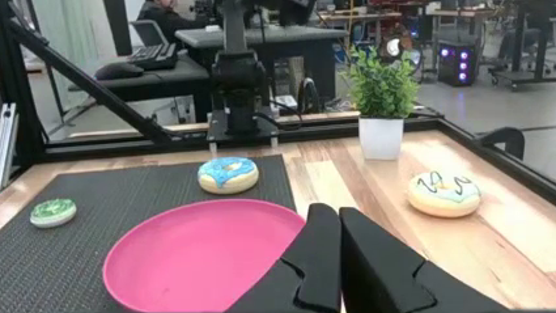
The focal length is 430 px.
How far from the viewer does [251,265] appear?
0.41 metres

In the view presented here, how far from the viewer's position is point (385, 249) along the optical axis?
7.9cm

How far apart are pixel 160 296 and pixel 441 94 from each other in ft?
11.81

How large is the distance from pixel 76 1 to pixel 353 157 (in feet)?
12.47

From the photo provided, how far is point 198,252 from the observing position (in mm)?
437

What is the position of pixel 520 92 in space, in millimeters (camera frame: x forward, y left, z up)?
(3488, -2051, 542)

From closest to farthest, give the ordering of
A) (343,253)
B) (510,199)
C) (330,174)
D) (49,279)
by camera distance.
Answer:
(343,253) → (49,279) → (510,199) → (330,174)

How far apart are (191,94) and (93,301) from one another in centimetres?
79.8

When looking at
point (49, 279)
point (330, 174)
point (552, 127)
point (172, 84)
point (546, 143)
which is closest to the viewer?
point (49, 279)

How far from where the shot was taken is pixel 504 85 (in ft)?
11.93

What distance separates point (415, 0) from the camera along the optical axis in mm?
3695

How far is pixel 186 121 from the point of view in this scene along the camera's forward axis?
1119mm

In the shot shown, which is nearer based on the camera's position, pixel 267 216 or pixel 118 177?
pixel 267 216

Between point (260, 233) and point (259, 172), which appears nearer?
point (260, 233)

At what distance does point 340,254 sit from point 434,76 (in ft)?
13.86

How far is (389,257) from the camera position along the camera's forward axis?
2.97 inches

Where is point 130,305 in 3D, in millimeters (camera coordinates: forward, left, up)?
(343, 117, -118)

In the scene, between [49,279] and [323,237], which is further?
[49,279]

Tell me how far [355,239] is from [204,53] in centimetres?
116.3

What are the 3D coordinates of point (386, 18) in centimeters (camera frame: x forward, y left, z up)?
(371.4, -96.7, 121.9)

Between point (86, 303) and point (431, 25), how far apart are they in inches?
154.92

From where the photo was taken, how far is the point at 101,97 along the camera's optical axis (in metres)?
0.73

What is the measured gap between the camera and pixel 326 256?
3.02 inches
